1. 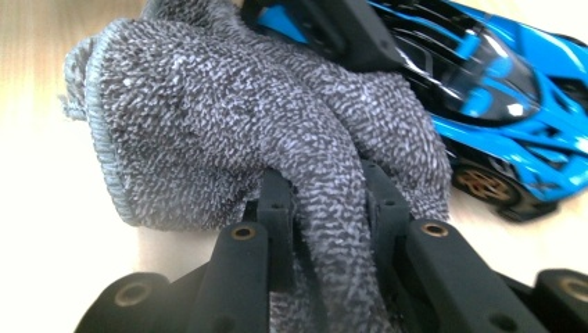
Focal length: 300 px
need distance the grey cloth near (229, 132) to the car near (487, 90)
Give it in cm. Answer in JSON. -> {"estimate_cm": 8.9}
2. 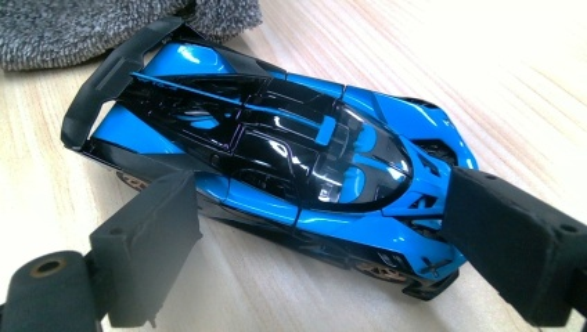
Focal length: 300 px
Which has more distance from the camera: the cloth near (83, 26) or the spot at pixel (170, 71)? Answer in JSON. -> {"estimate": "cloth near (83, 26)"}
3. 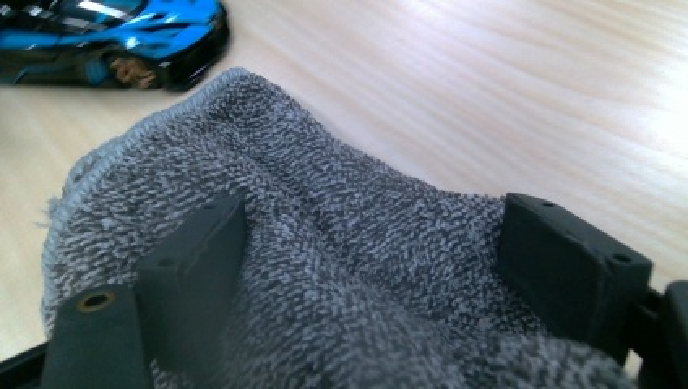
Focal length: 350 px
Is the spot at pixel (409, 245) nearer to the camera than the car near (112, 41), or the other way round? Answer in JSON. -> {"estimate": "spot at pixel (409, 245)"}
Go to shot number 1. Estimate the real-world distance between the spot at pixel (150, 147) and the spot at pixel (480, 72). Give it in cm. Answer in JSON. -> {"estimate_cm": 11.0}
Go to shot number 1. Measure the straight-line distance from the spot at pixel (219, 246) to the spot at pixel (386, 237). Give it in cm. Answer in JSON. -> {"estimate_cm": 3.9}
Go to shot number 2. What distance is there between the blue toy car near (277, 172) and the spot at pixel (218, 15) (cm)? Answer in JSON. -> {"estimate_cm": 9.7}
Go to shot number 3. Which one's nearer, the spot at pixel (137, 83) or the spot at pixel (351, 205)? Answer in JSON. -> {"estimate": "spot at pixel (351, 205)"}
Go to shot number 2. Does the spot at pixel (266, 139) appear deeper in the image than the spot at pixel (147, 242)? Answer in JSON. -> {"estimate": true}
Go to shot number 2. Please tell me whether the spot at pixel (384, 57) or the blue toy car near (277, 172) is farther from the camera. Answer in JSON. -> {"estimate": "spot at pixel (384, 57)"}
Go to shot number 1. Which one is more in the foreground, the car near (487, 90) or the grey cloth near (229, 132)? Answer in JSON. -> {"estimate": "grey cloth"}
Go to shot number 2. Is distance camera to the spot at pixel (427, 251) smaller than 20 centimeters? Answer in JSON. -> {"estimate": true}
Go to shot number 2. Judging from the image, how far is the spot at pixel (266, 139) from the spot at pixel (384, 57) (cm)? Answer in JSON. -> {"estimate_cm": 10.0}
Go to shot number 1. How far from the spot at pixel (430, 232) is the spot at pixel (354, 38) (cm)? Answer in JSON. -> {"estimate_cm": 5.9}
